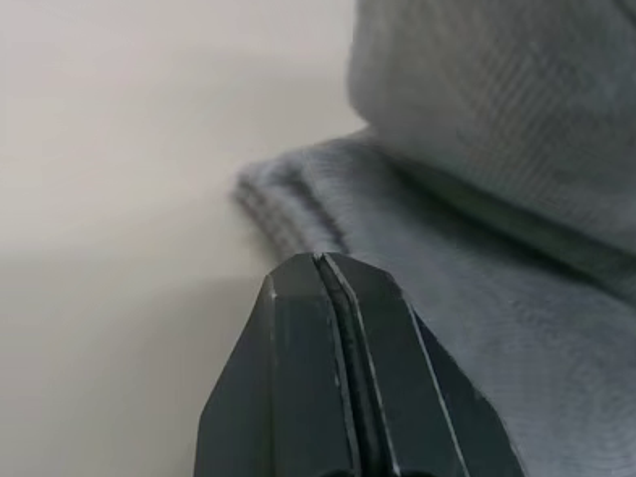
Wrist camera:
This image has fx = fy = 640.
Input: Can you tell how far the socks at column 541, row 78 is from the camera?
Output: 8.3 cm
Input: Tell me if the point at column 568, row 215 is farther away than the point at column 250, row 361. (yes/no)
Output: yes
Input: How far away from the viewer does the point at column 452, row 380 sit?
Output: 6.8 cm
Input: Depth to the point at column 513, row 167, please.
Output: 10.1 cm
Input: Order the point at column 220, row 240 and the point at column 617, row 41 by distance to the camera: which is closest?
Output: the point at column 617, row 41
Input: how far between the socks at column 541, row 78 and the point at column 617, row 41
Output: 0.9 cm
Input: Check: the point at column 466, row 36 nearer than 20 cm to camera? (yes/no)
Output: yes
